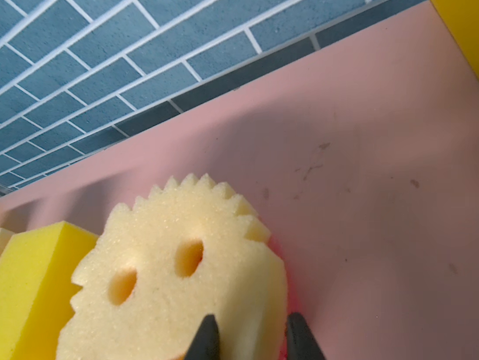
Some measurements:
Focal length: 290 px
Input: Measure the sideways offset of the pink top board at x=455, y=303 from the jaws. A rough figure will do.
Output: right: 72 mm
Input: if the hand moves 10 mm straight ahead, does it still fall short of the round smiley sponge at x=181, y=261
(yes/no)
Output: yes
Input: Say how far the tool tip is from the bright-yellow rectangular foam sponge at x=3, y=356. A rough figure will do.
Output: 160 mm
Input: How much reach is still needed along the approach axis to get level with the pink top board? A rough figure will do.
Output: 7 mm
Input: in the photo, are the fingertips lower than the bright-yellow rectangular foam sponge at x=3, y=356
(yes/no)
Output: no
